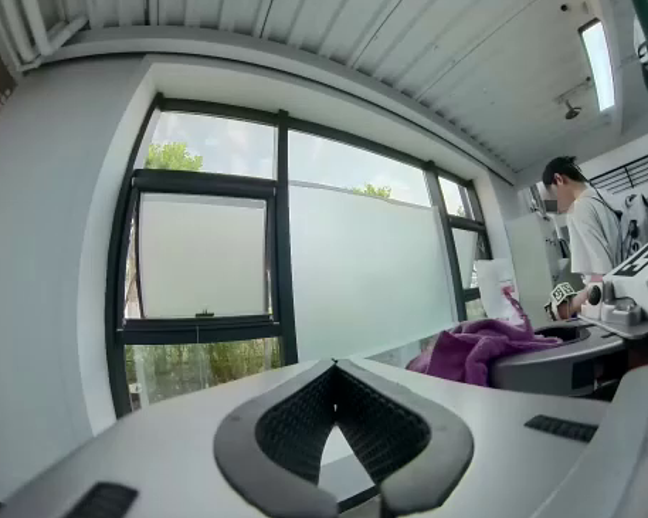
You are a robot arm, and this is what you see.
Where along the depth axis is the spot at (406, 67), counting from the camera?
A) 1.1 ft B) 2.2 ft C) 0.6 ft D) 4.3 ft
D)
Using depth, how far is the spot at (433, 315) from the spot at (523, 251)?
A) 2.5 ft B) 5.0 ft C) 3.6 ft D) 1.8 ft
B)
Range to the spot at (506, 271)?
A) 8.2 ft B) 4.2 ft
B)
